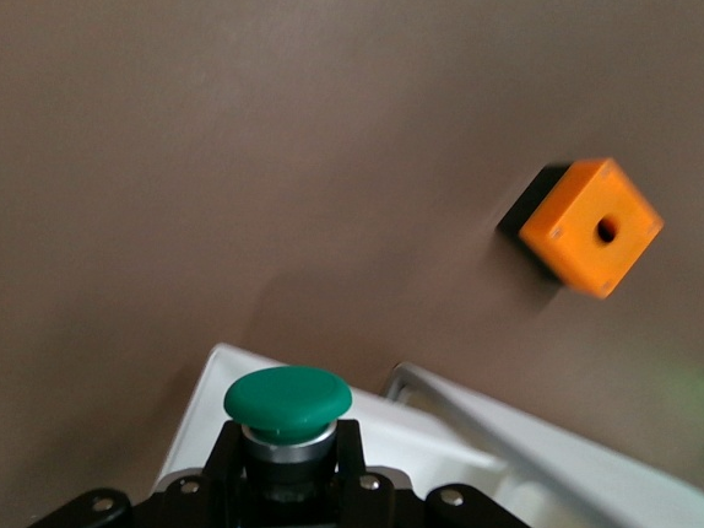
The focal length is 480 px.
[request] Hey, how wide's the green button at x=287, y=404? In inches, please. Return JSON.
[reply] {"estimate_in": 1.4}
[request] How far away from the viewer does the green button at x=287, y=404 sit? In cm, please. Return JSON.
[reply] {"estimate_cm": 13.7}
